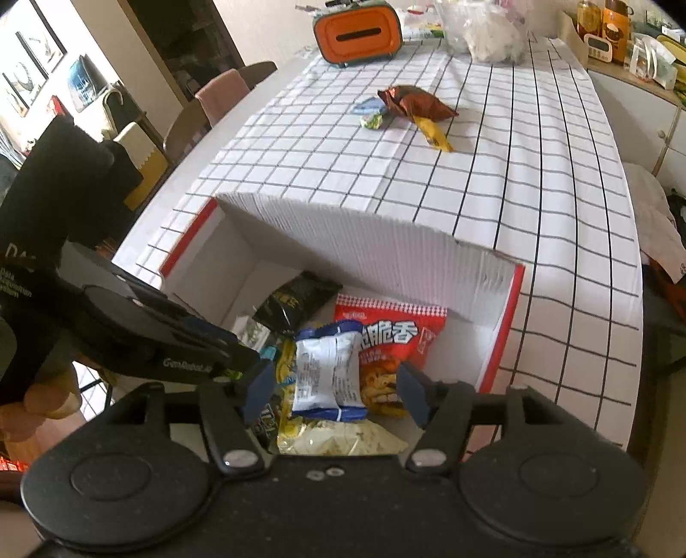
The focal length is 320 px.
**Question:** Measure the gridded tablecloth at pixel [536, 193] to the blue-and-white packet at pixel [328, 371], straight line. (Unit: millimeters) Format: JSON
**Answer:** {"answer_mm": 315}

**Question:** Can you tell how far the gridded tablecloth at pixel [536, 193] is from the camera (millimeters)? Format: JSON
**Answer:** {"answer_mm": 317}

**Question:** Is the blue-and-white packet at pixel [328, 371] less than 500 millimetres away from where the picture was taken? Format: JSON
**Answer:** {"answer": true}

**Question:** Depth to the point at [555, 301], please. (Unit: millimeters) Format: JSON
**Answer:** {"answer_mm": 254}

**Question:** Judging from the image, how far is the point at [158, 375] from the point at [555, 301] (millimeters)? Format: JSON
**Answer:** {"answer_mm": 317}

